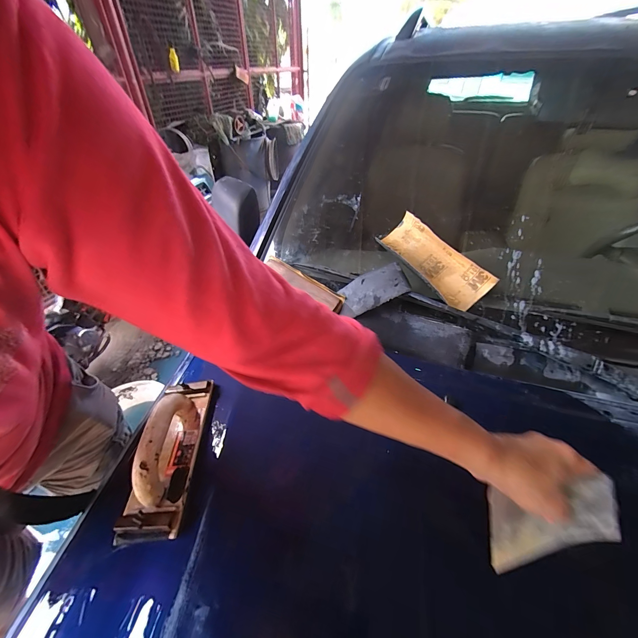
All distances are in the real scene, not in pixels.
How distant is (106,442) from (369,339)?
0.615 m

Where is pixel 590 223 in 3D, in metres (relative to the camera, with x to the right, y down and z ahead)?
(1.371, -0.480, 1.536)

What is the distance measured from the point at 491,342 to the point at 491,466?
0.351m

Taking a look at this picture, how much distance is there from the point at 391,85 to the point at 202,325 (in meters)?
1.217

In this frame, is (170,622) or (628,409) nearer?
(170,622)

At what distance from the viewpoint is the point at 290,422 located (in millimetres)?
561

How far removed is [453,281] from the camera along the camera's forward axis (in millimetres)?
639

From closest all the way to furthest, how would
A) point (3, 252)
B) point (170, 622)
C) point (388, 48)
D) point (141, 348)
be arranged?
point (3, 252)
point (170, 622)
point (388, 48)
point (141, 348)

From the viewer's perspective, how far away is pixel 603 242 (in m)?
0.982

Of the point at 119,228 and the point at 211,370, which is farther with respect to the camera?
the point at 211,370

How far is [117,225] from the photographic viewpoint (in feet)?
0.516

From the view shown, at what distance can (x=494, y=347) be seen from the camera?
0.588 metres

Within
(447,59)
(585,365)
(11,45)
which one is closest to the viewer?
(11,45)

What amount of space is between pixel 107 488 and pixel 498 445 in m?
0.568

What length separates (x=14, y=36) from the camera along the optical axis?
0.112m

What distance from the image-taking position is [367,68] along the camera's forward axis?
94.7 cm

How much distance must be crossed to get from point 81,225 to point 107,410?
1.889 feet

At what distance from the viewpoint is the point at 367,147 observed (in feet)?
5.391

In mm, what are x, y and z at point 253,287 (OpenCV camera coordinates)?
(-48, -23, 222)

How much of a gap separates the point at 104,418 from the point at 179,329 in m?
0.512

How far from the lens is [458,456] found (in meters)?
0.308

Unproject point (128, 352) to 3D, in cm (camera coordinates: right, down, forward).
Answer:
(-156.9, 27.7, 250.1)

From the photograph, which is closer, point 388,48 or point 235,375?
point 235,375
